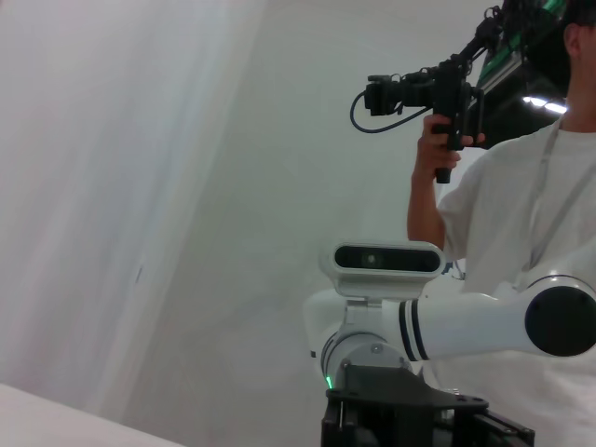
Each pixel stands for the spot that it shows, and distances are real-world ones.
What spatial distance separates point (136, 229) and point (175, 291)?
1.661ft

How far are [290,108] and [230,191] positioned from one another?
296 millimetres

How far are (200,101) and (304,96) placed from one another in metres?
0.425

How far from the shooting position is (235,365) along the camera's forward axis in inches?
64.77

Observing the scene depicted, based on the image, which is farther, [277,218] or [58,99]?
[277,218]

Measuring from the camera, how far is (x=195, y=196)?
1.581 metres

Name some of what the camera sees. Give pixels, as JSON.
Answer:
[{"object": "cameraman", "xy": [522, 204]}]

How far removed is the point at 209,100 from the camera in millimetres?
1380

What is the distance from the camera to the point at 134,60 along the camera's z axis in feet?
2.891

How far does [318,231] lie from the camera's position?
1659 mm

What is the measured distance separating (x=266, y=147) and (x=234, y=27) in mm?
374

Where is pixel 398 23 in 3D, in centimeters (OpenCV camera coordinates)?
(30.4, -58.4, 164.5)

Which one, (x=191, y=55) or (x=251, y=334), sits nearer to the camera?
(x=191, y=55)

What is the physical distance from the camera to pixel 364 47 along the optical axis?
64.77 inches

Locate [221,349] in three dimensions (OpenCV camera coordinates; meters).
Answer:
(-0.206, 0.358, 1.645)

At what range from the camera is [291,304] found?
165.5 cm

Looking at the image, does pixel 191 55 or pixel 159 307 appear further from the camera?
pixel 159 307

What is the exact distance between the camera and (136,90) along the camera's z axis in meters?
0.928
